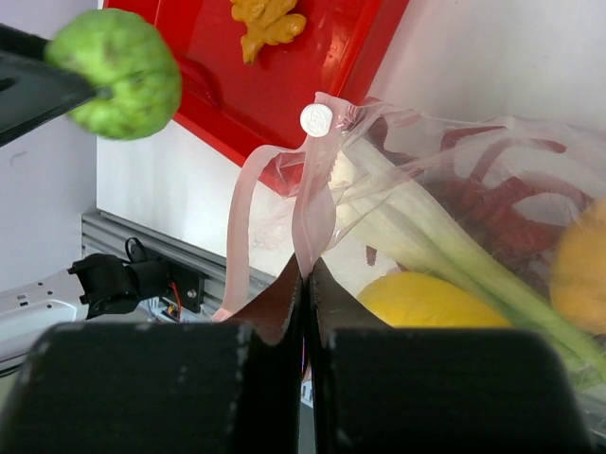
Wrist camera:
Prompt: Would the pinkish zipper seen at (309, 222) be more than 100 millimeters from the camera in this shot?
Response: Yes.

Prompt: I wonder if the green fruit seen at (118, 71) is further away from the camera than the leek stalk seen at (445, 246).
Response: No.

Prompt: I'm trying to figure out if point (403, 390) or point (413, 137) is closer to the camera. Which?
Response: Point (403, 390).

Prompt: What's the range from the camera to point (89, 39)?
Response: 219 millimeters.

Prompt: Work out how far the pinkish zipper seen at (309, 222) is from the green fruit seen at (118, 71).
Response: 163 millimeters.

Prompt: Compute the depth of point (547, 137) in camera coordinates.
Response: 330 millimeters.

